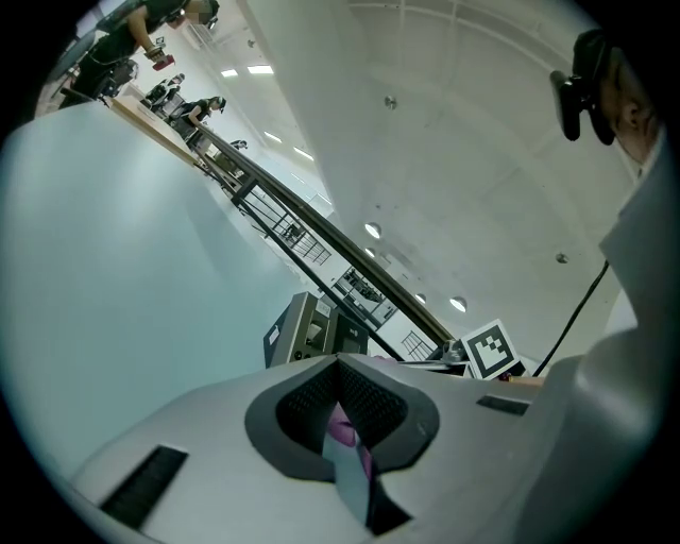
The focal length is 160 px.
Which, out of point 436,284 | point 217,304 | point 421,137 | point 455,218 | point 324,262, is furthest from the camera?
point 324,262

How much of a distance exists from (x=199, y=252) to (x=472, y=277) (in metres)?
5.015

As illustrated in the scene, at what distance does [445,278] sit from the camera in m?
4.506

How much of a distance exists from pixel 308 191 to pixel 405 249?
3921 millimetres

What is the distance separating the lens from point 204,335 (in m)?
0.139

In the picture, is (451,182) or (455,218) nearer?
(451,182)

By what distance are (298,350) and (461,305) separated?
14.908 ft

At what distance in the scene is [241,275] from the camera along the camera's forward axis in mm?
306

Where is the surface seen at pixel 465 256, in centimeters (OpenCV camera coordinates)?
(303.3, -35.8, 329.5)

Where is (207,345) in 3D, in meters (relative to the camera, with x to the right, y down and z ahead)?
(-0.140, 0.079, 0.133)

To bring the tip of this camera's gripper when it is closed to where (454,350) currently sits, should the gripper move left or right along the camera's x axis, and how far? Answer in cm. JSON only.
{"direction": "right", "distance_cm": 16.7}

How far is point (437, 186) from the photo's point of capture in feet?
8.666

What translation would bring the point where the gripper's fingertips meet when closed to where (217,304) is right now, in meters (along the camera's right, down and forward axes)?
(-0.180, -0.007, 0.081)

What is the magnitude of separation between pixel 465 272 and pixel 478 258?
0.714 m

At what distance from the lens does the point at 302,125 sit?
2022 millimetres

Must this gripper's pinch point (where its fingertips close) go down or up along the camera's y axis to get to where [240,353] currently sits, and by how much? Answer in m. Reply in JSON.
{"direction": "down", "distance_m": 0.045}

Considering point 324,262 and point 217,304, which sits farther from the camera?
point 324,262

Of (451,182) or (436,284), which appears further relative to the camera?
(436,284)

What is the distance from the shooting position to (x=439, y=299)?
5529 millimetres

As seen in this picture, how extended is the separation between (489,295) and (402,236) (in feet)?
9.924

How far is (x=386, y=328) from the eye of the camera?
6.569 m

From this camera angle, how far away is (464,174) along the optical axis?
6.688 ft

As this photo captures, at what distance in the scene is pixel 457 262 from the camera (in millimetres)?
3669

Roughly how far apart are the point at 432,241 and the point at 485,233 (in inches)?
57.73

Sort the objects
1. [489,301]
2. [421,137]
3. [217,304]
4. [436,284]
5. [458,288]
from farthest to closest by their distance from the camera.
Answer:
[436,284] → [458,288] → [489,301] → [421,137] → [217,304]

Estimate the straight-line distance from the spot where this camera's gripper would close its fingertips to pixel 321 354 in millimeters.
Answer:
95

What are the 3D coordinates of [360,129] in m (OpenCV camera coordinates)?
(0.391, -2.694, 2.441)
